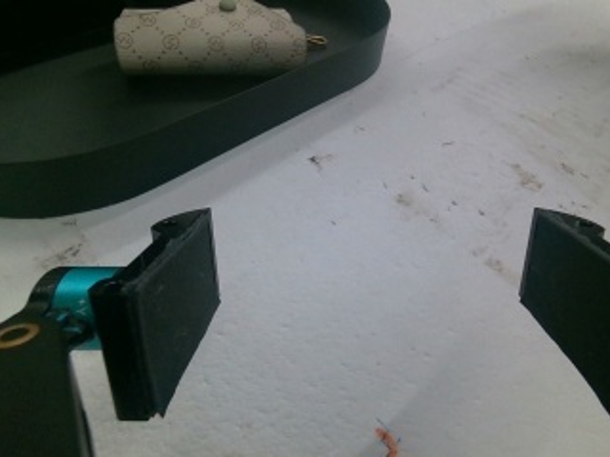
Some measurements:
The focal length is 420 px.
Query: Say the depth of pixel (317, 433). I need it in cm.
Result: around 13.1 cm
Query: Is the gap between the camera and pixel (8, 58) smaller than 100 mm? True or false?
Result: false
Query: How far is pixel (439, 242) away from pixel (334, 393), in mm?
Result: around 85 mm
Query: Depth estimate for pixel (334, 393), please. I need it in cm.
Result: around 13.9 cm
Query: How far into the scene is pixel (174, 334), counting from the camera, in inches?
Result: around 3.3 in
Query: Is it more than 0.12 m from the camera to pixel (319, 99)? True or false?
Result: true
